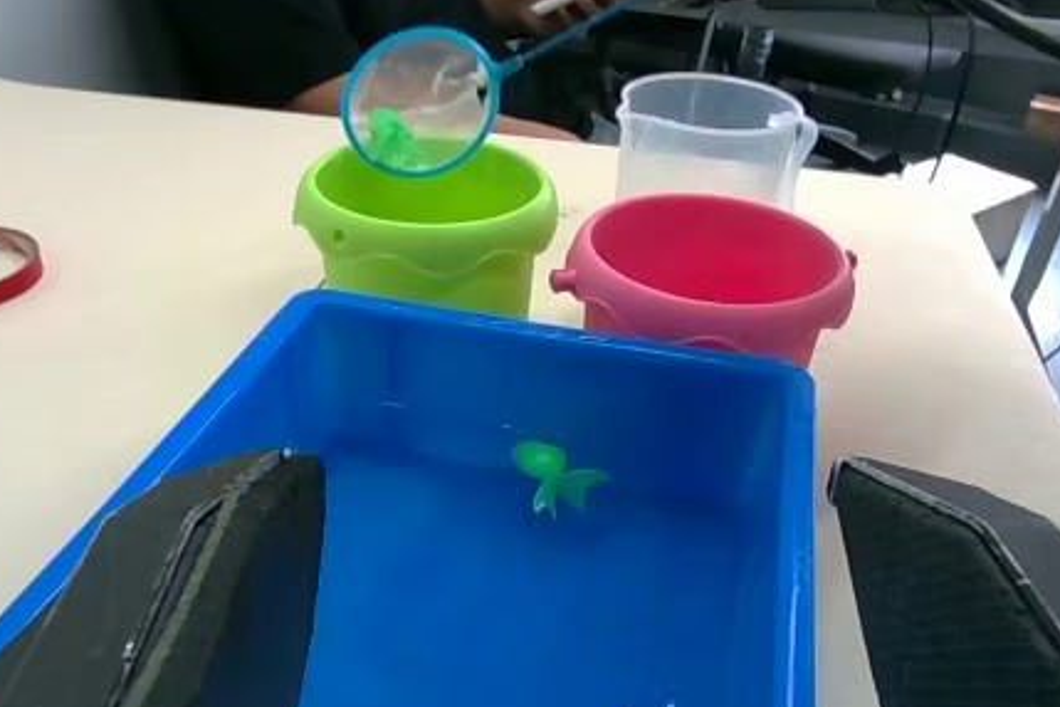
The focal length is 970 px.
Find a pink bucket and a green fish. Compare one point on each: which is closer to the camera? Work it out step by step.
Pink bucket: at (690, 268), depth ≈ 45.8 cm
Green fish: at (542, 463), depth ≈ 38.0 cm
Depths: 38.0 < 45.8
Closer: green fish
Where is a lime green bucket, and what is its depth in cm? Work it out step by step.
Location: (453, 241)
Edges: (298, 199), (550, 238)
Span in the image = √((550 − 298)² + (238 − 199)²) = 255 px
True span ≈ 11.3 cm
Distance = focal length × true span ÷ span in the image = 970 × 11.3 ÷ 255 = 43.0 cm
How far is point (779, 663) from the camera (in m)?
0.236
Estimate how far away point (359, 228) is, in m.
0.419
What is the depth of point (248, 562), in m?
0.070
